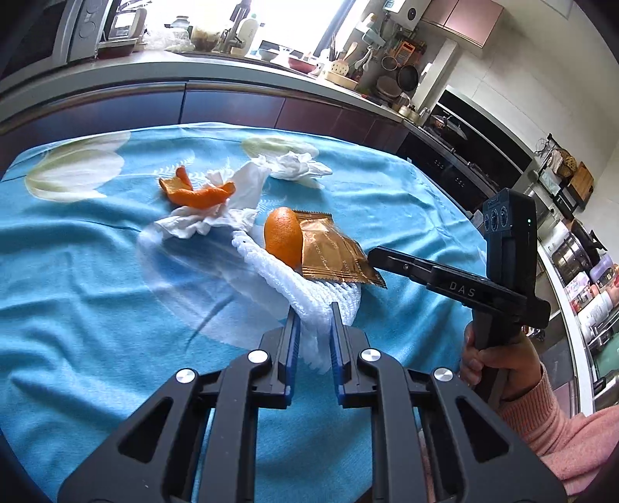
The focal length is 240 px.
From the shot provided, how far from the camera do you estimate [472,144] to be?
1.352 meters

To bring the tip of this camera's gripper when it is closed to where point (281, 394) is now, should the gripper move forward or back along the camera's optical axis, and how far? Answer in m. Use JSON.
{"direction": "back", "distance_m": 0.067}

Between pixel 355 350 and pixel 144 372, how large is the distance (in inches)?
4.73

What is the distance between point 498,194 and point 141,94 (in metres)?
0.643

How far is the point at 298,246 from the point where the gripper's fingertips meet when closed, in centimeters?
4.7

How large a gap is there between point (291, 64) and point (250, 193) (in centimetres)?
116.8

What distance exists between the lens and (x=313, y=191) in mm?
307

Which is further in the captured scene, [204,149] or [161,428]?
[204,149]

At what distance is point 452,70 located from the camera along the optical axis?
1.320 m

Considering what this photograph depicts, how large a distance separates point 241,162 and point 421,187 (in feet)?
1.429

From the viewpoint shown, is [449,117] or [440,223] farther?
[449,117]

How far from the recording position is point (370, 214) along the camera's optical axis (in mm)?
331

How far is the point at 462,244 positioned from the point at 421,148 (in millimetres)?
1239

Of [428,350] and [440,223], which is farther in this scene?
[440,223]

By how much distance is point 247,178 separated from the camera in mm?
223

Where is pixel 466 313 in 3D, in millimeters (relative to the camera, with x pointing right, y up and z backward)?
(212, -88, -270)

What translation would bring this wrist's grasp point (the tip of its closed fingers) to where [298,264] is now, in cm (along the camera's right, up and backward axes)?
(-0.9, 2.5, -2.4)

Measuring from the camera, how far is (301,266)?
0.153 metres

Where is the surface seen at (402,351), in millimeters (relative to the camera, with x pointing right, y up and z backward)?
(79, -89, -186)

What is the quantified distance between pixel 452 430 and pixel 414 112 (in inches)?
81.18

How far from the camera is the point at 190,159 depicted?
0.248 metres

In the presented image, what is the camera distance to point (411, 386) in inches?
2.55

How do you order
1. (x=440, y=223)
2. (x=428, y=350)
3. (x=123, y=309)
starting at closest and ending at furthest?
(x=123, y=309) < (x=428, y=350) < (x=440, y=223)

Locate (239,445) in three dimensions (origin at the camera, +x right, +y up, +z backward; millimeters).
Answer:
(-17, -45, -40)

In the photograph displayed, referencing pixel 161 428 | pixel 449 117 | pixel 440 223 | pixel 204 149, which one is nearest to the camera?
pixel 161 428

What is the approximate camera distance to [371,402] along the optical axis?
6.5cm

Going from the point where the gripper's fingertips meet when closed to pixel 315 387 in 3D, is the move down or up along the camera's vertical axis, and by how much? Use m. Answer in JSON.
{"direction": "down", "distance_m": 0.056}
